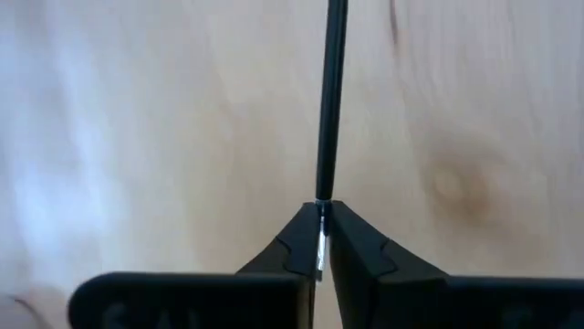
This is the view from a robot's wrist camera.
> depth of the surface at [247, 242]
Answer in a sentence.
The depth is 17.1 centimetres.
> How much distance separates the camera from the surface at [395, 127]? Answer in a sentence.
Its depth is about 13.8 centimetres.
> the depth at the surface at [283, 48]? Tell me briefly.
Depth: 15.6 centimetres.
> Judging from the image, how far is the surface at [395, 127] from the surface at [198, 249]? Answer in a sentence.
That's roughly 13.7 centimetres.
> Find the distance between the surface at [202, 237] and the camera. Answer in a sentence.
It's 18.3 centimetres away.
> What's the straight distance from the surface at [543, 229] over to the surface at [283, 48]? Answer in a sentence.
My estimate is 14.4 centimetres.
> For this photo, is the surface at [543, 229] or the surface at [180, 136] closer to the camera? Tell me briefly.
The surface at [543, 229], it seems.
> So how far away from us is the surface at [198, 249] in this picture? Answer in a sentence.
That's 18.5 centimetres.
